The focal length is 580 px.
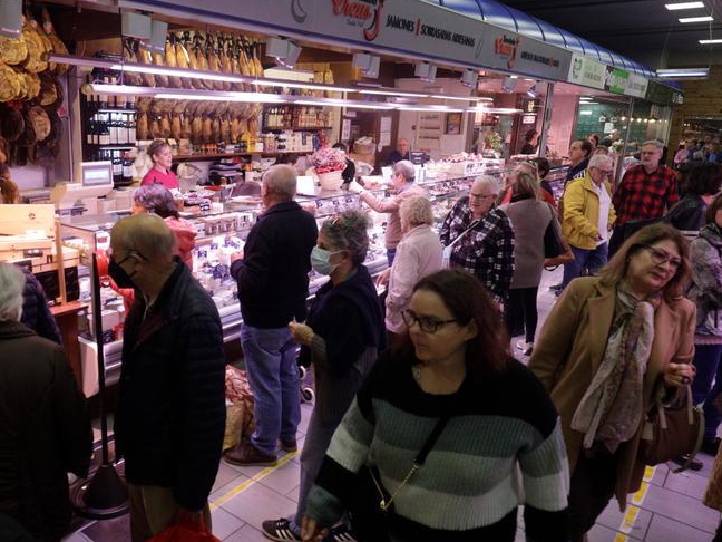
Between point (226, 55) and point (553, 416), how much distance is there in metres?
6.13

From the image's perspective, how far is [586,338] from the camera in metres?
2.76

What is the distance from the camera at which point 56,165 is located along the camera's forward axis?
670cm

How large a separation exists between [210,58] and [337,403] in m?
4.84

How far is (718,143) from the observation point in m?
22.5

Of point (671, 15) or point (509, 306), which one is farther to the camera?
point (671, 15)

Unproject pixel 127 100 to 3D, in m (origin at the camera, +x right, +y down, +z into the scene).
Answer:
(-3.10, -2.27, 7.20)

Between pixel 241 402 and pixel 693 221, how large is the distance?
13.7 feet

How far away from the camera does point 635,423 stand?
110 inches

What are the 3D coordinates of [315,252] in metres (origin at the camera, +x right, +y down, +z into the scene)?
(-0.25, -0.10, 3.05)

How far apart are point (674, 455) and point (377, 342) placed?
139 centimetres

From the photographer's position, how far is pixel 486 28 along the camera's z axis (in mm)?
6581

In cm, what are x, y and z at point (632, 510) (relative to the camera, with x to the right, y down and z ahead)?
(167, 152, 414)

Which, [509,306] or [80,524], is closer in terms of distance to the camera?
[80,524]

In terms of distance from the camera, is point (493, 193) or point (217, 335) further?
point (493, 193)

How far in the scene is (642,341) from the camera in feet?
8.95

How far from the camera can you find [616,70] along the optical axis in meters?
12.1

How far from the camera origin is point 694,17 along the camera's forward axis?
15.1 metres

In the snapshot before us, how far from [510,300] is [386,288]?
4.38 ft

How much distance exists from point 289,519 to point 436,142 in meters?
10.9

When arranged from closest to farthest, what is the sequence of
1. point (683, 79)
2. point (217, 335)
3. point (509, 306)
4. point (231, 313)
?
point (217, 335) < point (231, 313) < point (509, 306) < point (683, 79)

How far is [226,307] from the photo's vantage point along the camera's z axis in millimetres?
4813

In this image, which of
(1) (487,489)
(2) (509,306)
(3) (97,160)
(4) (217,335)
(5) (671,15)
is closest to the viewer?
(1) (487,489)
